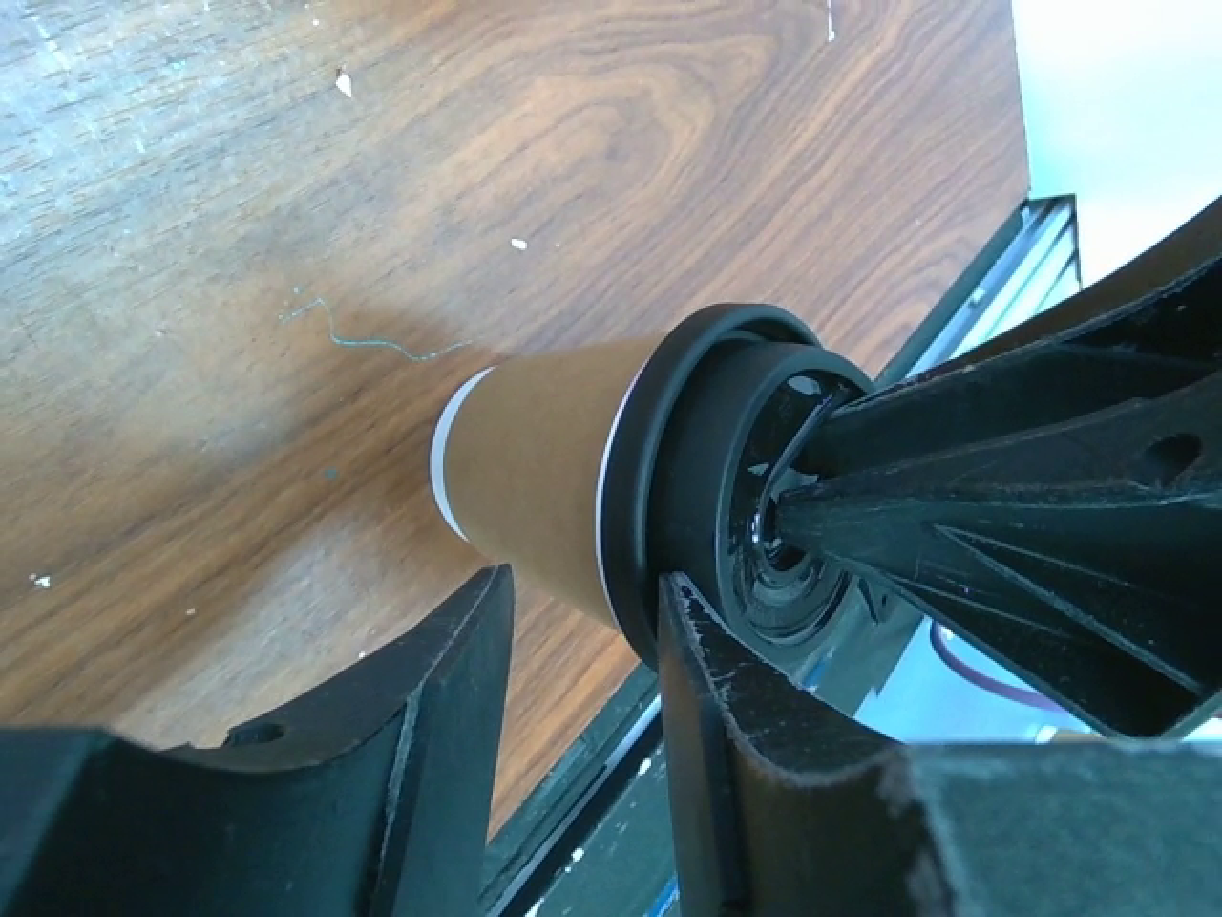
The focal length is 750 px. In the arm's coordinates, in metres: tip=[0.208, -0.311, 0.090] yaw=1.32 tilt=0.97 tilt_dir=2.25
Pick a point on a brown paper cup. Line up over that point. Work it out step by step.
Brown paper cup: pixel (545, 478)
Where the gripper would land: (388, 522)
Gap right in the image ≈ 0.006 m
Gap up in the image ≈ 0.019 m
Image right, in the arm's axes = (cos(yaw), sin(yaw)) = (cos(1.32), sin(1.32)) = (0.248, 0.969)
Image up, in the arm's axes = (-sin(yaw), cos(yaw)) = (-0.969, 0.248)
Move = gap right · image right + gap up · image up = 0.006 · (0.248, 0.969) + 0.019 · (-0.969, 0.248) = (-0.017, 0.011) m
Goal = tip + move = (0.208, -0.311) + (-0.017, 0.011) = (0.191, -0.300) m
Distance to move = √((-0.017)² + 0.011²) = 0.02025 m
Already lined up (within 0.02 m)? 0.02025 ≥ 0.02, so no
